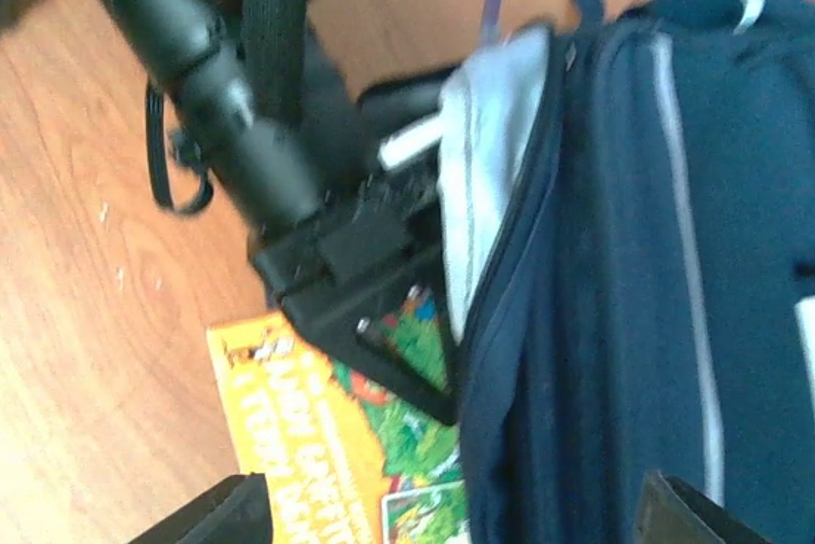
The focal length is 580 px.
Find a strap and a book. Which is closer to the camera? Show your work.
Strap: pixel (267, 36), depth: about 15.9 cm
Book: pixel (360, 468), depth: about 22.4 cm
Comparison: 15.9 < 22.4
Closer: strap
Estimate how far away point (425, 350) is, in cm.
22.5
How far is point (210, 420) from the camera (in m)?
0.299
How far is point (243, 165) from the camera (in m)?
0.186
